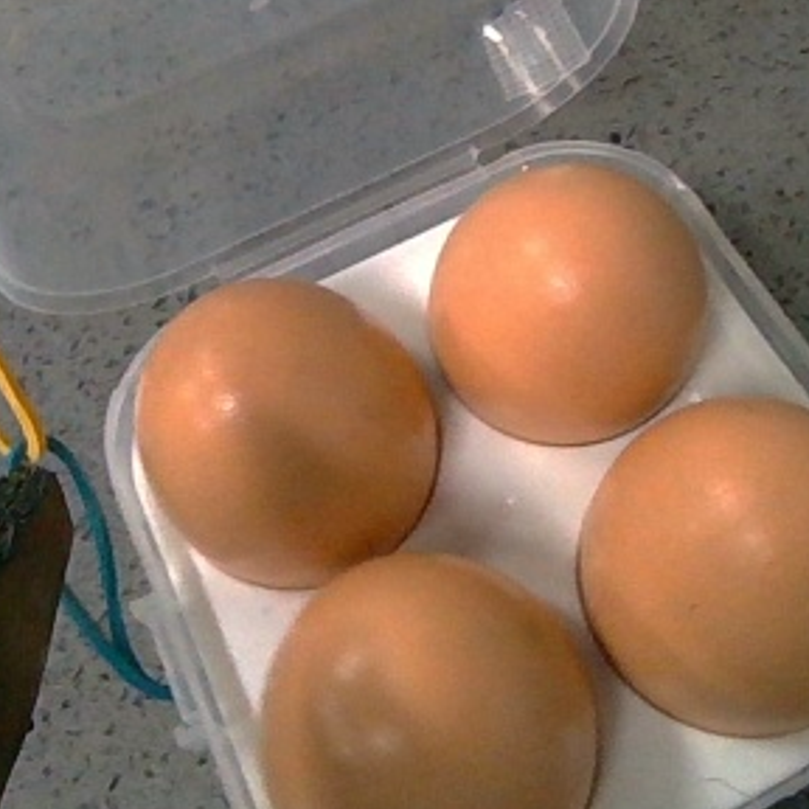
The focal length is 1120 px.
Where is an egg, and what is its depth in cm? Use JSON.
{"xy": [745, 563], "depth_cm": 12.9}
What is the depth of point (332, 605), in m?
0.133
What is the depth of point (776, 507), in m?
0.130
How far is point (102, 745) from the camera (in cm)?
18.3
